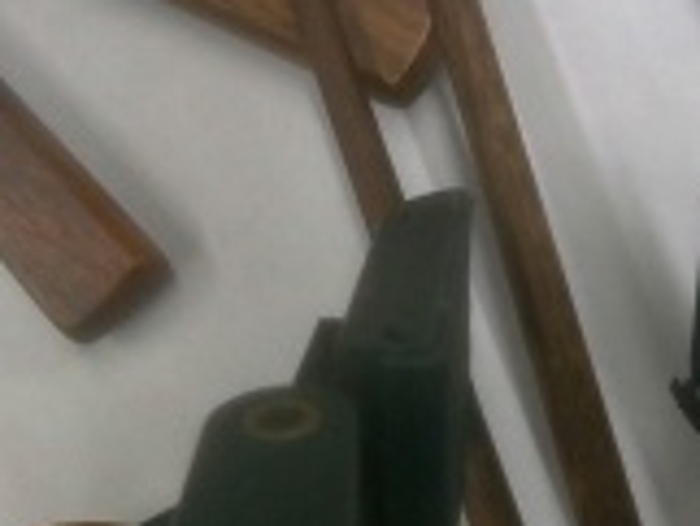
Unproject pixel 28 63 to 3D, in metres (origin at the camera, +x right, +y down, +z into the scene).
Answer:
(-0.047, -0.030, 0.147)

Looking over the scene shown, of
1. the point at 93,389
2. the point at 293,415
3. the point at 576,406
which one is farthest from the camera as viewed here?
the point at 93,389

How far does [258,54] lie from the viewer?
13.9 cm

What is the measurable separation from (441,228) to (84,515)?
0.255 feet

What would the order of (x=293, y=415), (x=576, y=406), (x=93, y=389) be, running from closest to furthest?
(x=293, y=415), (x=576, y=406), (x=93, y=389)

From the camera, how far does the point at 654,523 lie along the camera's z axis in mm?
123

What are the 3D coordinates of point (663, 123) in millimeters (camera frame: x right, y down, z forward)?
(43, -19, 125)

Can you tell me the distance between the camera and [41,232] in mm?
134

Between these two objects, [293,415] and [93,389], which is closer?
[293,415]

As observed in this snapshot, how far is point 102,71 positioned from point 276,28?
31mm

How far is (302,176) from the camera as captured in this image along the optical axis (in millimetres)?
136

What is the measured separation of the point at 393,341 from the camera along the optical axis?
73 millimetres

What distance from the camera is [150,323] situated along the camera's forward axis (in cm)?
14.1

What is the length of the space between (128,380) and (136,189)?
27 millimetres

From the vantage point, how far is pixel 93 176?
0.471 feet

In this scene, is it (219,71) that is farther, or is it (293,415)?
(219,71)

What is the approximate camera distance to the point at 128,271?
13.0cm

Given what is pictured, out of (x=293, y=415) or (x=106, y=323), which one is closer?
(x=293, y=415)

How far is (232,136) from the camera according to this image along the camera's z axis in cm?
13.9

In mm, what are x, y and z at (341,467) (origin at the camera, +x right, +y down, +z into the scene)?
(0, 14, 65)

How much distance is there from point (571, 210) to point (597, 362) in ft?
0.07

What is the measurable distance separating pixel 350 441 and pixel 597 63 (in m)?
0.08
